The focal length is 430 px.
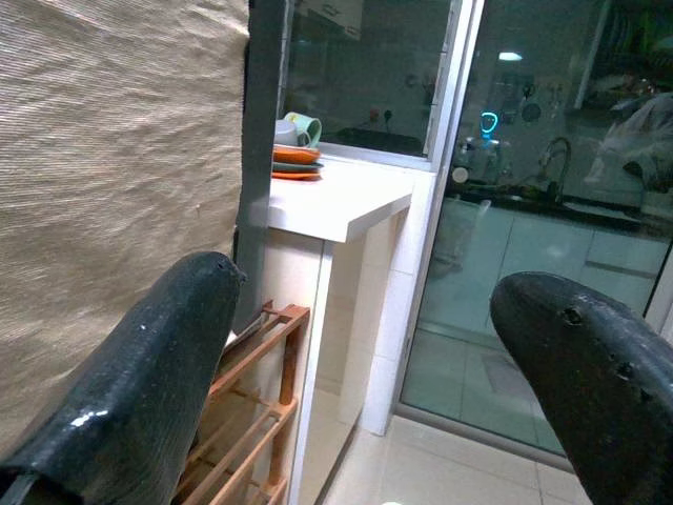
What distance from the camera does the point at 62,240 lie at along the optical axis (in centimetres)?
26.2

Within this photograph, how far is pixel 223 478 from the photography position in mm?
599

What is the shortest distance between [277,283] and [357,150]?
0.51 m

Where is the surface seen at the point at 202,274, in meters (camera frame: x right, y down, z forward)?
(-0.026, 0.005, 0.083)

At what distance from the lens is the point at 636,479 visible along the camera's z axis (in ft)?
0.21

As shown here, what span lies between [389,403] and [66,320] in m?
1.04

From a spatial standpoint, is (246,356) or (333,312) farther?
(333,312)

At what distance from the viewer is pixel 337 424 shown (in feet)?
3.10

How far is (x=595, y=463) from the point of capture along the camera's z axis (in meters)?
0.07

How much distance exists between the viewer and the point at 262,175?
49.2cm

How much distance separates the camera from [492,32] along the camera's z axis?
3.394ft

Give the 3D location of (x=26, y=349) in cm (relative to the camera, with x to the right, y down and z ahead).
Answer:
(-18.5, 6.2, 25.4)

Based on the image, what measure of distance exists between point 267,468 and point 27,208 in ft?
2.18

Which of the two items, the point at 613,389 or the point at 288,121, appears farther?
the point at 288,121

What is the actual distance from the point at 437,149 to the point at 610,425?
3.284 ft

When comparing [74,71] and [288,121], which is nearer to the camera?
[74,71]

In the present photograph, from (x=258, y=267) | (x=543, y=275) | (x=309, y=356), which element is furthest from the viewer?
(x=309, y=356)

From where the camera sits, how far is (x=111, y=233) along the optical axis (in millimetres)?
294

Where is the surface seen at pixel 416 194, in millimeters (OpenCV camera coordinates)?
(206, -131, 1049)

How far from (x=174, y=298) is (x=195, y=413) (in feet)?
0.08

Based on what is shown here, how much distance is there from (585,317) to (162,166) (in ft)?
1.05

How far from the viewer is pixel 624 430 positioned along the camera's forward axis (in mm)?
64

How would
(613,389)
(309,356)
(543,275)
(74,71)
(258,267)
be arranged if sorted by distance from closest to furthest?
(613,389) → (543,275) → (74,71) → (258,267) → (309,356)
